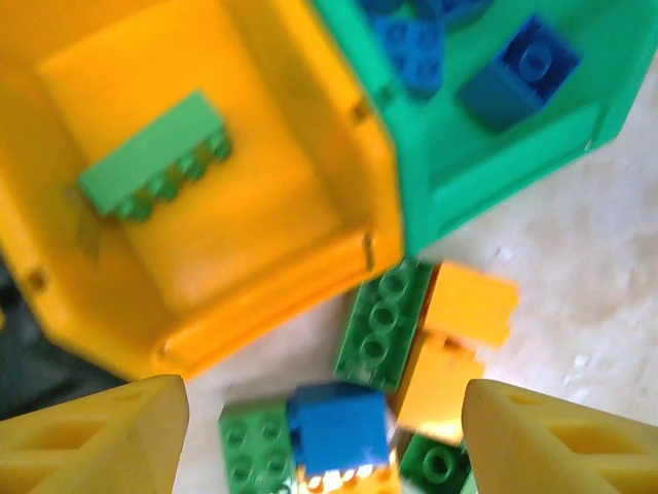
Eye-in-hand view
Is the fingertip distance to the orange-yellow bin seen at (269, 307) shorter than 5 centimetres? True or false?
false
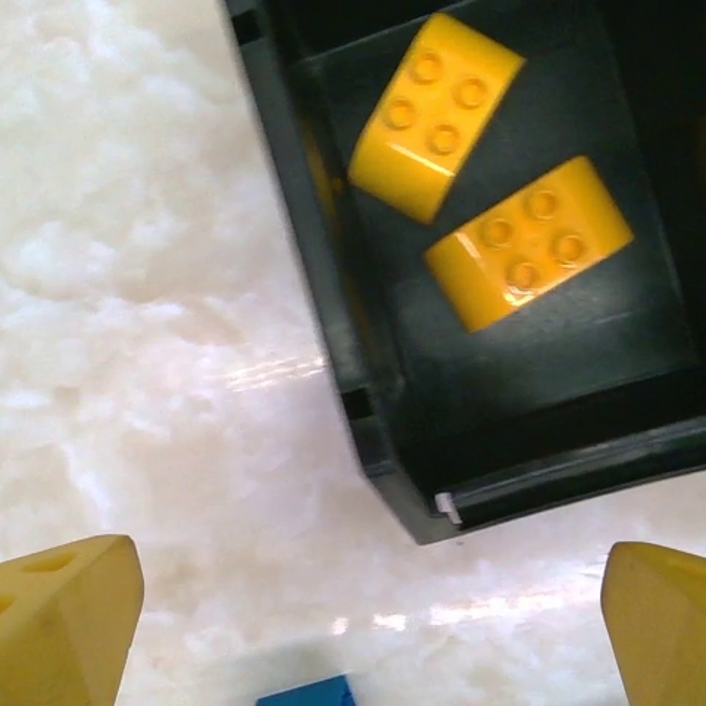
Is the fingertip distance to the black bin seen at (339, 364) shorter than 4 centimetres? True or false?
false
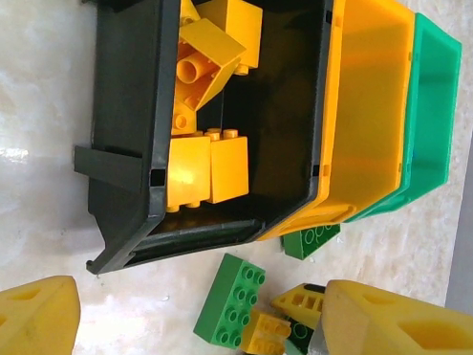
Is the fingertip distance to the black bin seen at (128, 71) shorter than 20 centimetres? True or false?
true
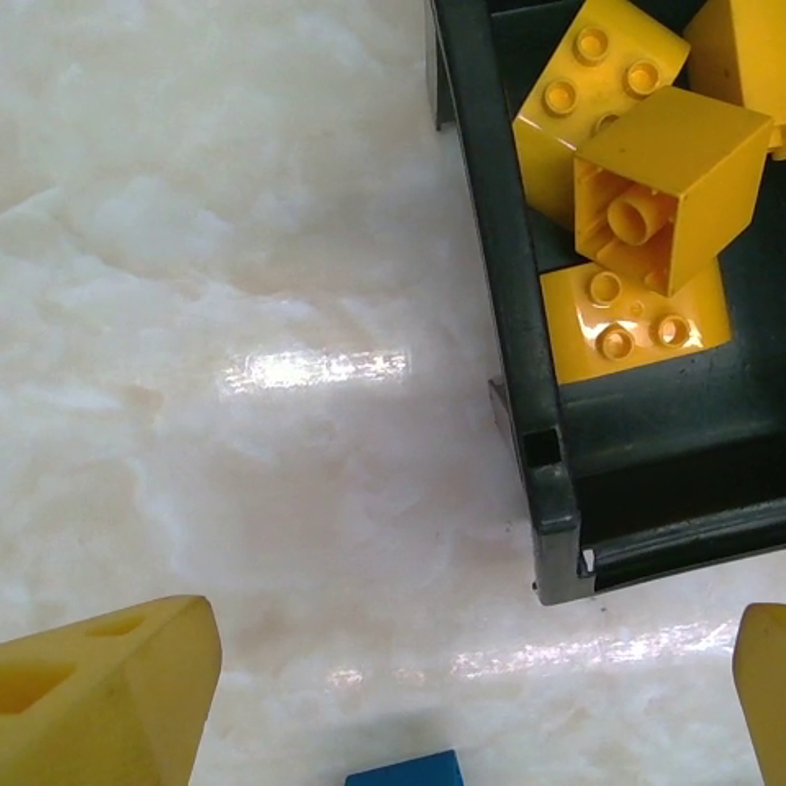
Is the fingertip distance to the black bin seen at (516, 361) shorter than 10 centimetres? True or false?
true
